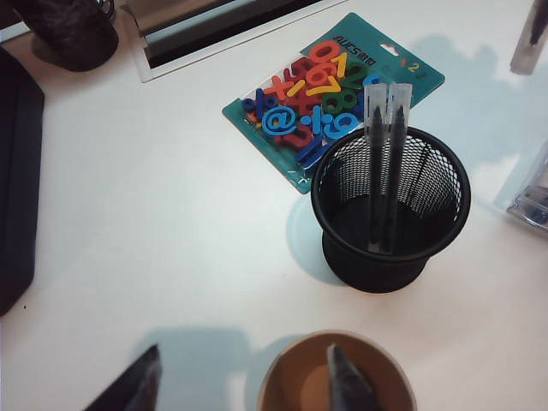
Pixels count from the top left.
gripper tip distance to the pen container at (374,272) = 19.3 cm
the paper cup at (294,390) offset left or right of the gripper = 1.7 cm right
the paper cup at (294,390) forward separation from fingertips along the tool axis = 10.0 cm
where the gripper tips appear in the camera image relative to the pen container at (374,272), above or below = below
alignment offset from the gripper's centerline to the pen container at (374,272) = 7.3 cm right, then 9.3 cm down
